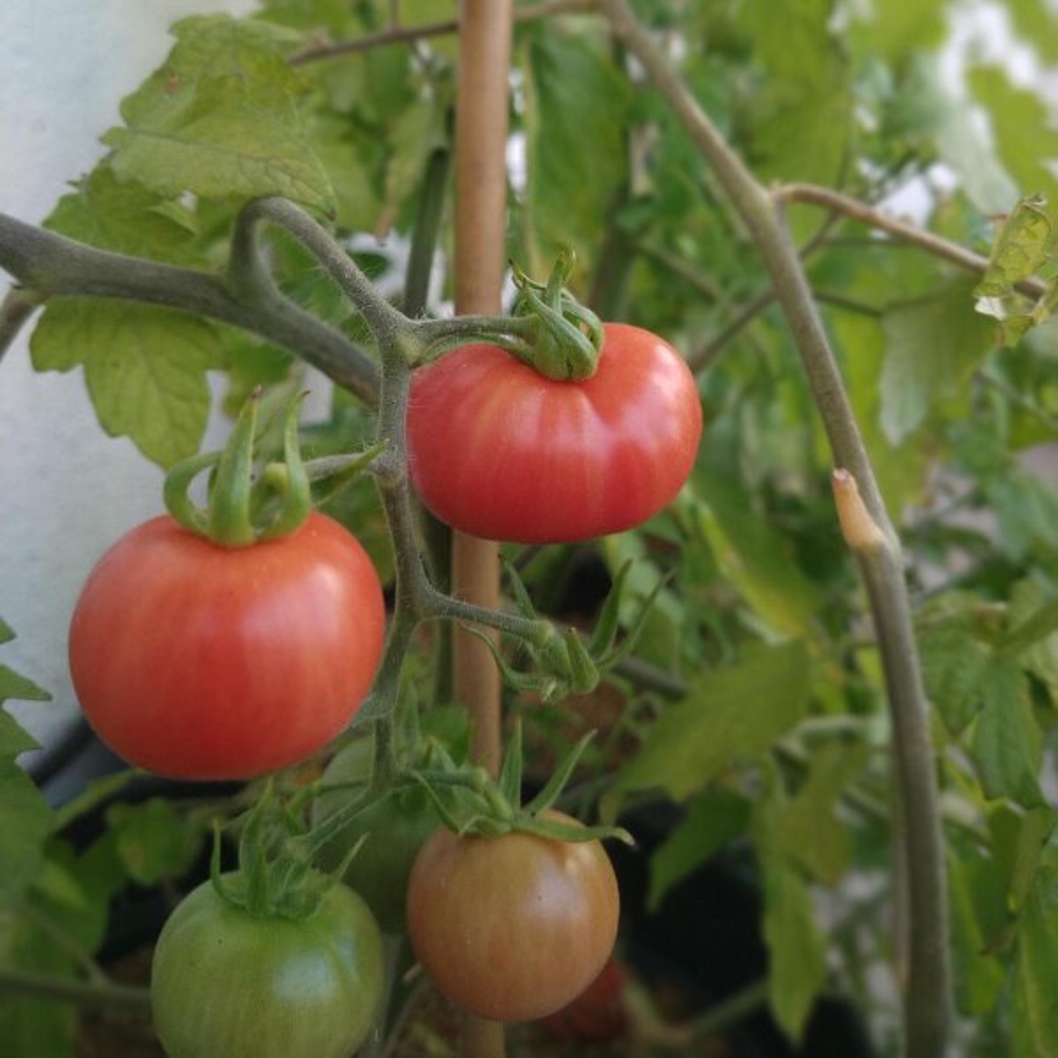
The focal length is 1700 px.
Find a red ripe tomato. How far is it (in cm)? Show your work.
Location: (224, 648)
Endpoints: (73, 676), (383, 616)
Apparent size = √((383 − 73)² + (676 − 616)²) = 316 px
Actual size ≈ 5.8 cm
Depth = focal length × actual size ÷ apparent size = 1700 × 5.8 ÷ 316 = 31.2 cm
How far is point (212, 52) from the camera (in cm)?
43.0
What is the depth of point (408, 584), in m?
0.363
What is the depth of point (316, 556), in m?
0.319
